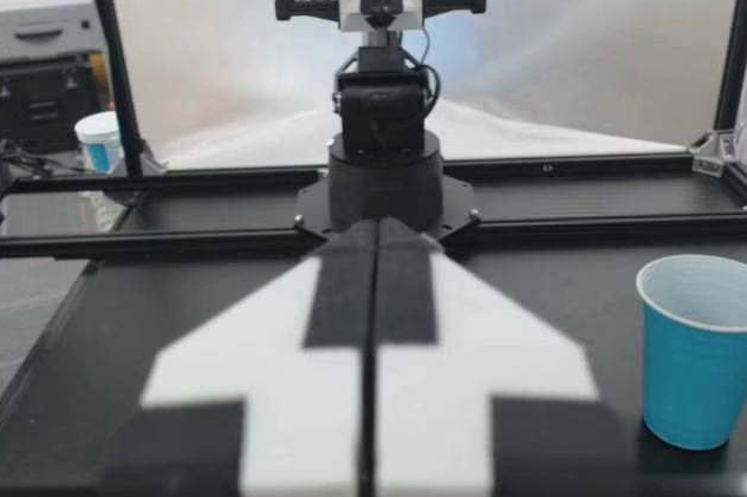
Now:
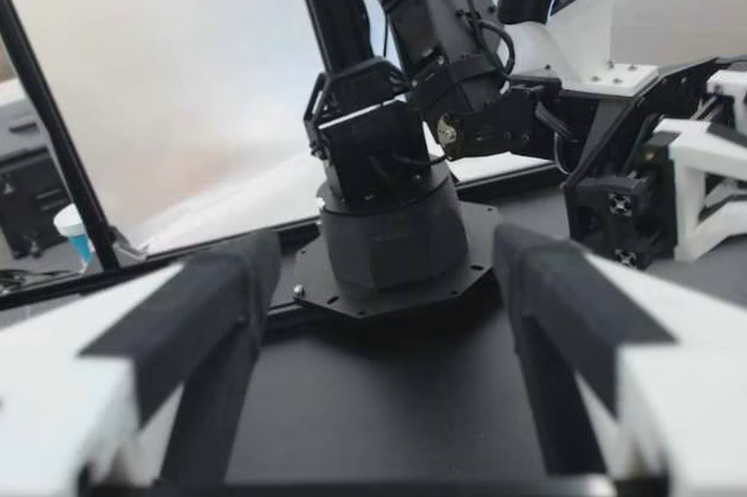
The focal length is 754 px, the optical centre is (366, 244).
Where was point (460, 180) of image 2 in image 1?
[444, 158]
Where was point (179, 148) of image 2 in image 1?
[212, 83]
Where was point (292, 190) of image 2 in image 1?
[300, 139]
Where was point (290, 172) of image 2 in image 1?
[300, 124]
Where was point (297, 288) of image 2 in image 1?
[298, 217]
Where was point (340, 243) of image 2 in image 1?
[341, 186]
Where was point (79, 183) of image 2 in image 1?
[123, 96]
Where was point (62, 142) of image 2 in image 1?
[116, 58]
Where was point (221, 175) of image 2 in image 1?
[242, 114]
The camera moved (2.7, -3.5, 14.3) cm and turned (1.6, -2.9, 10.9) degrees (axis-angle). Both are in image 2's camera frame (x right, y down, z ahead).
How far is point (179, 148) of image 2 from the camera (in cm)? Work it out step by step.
Match in image 1: (212, 83)
Lens distortion: small
Corrected for the turn = (212, 83) rotated by (-1.6, 2.9, -10.9) degrees = (227, 134)
Shift in x = 227 − 179 = 48 px
Pixels from centre = 227 − 366 = -139 px
Depth = (focal length × move right − pixels from centre × move ahead) ÷ shift = (754 × 2.7 − (-139) × 14.3) ÷ 48 = (2035.8 − (-1987.7)) ÷ 48 = 4023.5 ÷ 48 = 83.8 cm
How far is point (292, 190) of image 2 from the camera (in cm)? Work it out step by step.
Match in image 1: (300, 139)
Lens distortion: small
Corrected for the turn = (300, 139) rotated by (-1.6, 2.9, -10.9) degrees = (322, 171)
Shift in x = 322 − 292 = 30 px
Pixels from centre = 322 − 366 = -44 px
Depth = (focal length × move right − pixels from centre × move ahead) ÷ shift = (754 × 2.7 − (-44) × 14.3) ÷ 30 = (2035.8 − (-629.2)) ÷ 30 = 2665 ÷ 30 = 88.8 cm
